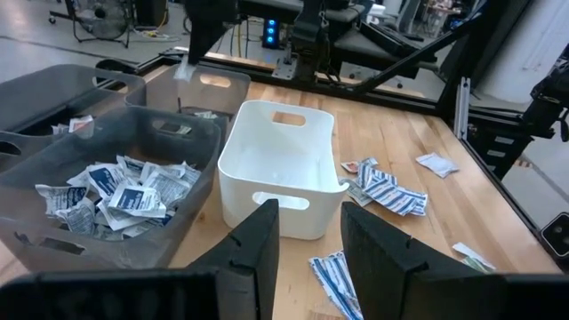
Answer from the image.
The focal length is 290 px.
[request] To place a cup beside the white packet at pixel (135, 200) on the side away from the blue-striped packet at pixel (421, 196), should it go left or right of the white packet at pixel (135, 200) in the image?
[reply] left
[request] If you removed whichever of the blue-striped packet at pixel (421, 196) or the white packet at pixel (135, 200) is further right in the image, which would remain?
[reply] the white packet
